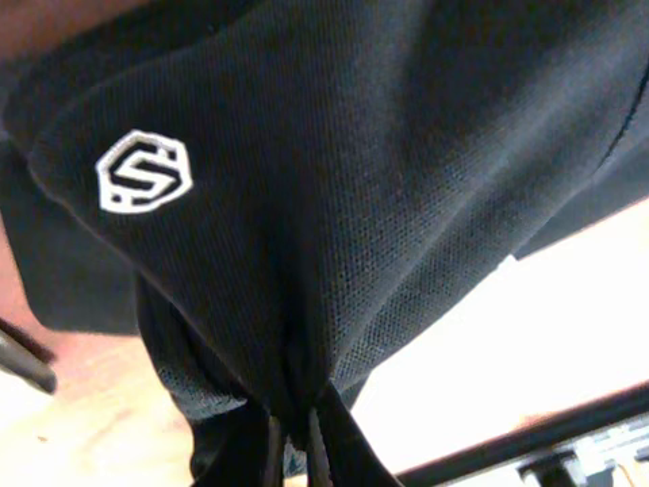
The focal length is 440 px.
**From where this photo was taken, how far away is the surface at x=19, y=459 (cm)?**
29.4 cm.

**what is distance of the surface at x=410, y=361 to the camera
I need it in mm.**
The surface at x=410, y=361 sits about 292 mm away.

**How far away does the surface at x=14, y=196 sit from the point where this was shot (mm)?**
That's 178 mm.

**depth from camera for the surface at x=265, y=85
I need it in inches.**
5.8 in from the camera.

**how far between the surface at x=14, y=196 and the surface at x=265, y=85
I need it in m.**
Roughly 0.122 m.

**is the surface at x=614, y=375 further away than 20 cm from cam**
Yes

